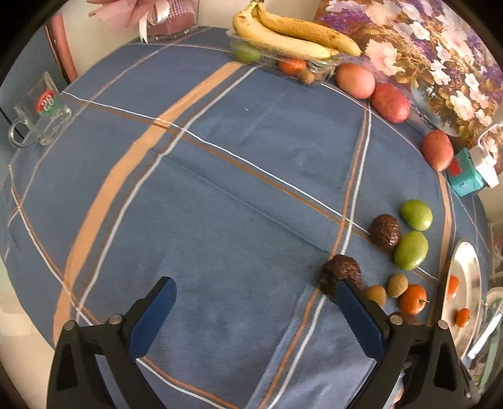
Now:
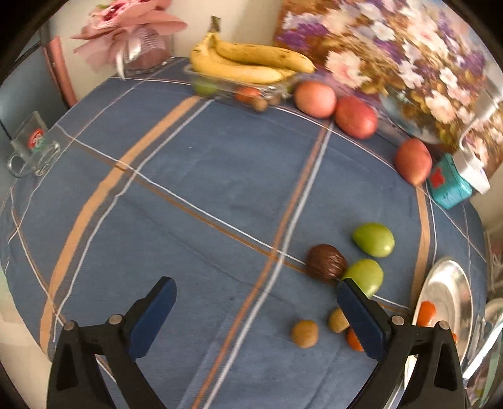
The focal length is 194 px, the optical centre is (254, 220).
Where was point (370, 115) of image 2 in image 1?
[405, 103]
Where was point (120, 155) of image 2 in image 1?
[159, 113]
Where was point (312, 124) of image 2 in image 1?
[354, 103]
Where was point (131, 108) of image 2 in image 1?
[162, 69]
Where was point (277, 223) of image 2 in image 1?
[343, 192]
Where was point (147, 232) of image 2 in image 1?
[209, 197]
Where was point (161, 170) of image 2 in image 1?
[216, 130]
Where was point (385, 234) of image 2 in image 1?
[426, 211]
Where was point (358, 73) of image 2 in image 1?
[394, 63]
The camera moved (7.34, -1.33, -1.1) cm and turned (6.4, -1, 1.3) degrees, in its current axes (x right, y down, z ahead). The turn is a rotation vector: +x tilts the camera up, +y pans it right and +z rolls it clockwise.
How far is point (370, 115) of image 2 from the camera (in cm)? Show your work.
In image 1: (405, 103)
Lens distortion: too large to triangulate
Depth by eye ~ 23.8 cm
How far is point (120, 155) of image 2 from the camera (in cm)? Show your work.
In image 1: (159, 113)
Lens distortion: too large to triangulate
Depth by eye ~ 21.5 cm
